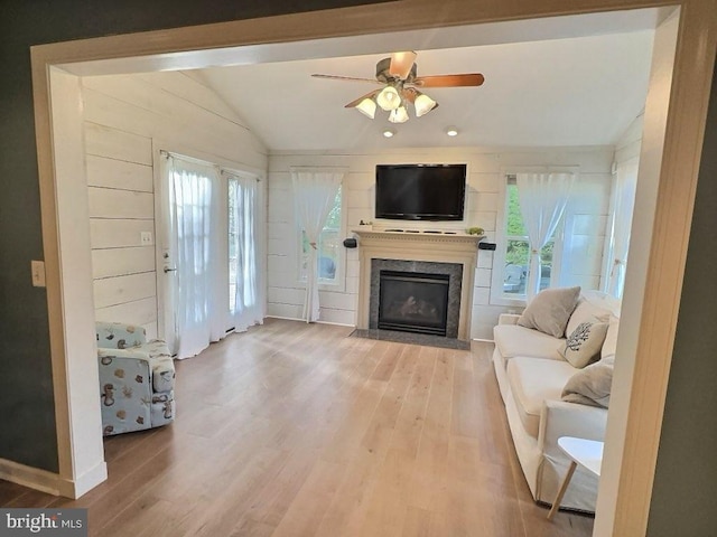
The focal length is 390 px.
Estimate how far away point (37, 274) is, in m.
1.82
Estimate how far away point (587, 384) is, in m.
1.99
